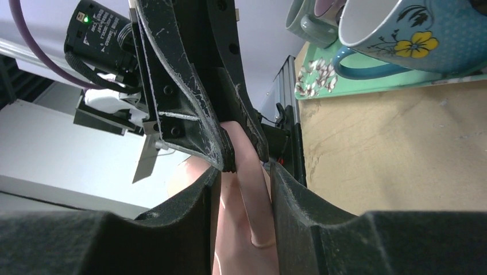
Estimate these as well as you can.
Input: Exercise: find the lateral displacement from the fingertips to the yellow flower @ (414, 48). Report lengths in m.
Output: right by 0.123 metres
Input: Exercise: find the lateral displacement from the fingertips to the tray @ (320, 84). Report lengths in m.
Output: right by 0.135 metres
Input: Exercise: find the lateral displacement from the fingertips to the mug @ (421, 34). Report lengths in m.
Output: right by 0.121 metres
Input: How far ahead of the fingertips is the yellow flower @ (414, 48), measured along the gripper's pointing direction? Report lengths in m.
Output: about 0.084 metres
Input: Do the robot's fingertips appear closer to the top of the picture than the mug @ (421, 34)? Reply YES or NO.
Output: NO
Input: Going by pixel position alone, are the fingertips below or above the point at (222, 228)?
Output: above
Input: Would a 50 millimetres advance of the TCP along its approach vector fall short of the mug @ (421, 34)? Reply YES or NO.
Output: YES
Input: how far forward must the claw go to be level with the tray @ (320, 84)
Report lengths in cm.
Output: about 28.9 centimetres
